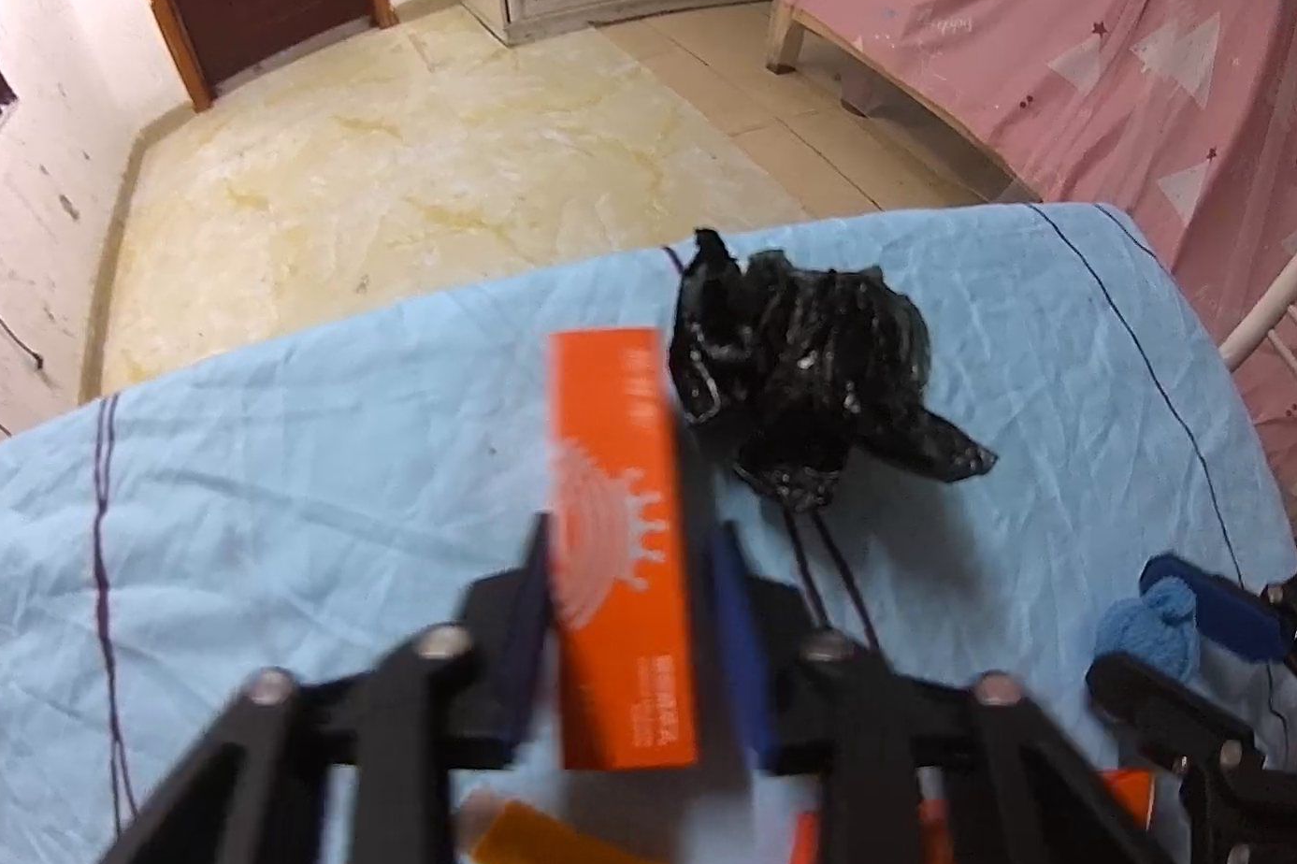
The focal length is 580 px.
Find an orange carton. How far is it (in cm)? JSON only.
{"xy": [616, 527], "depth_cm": 10.6}
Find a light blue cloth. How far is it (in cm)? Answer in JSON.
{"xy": [309, 493], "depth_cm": 13.0}
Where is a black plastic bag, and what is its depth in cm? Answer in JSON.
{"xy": [793, 363], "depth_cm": 10.5}
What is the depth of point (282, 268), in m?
1.178
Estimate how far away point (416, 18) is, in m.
1.840
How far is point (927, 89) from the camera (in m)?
1.145
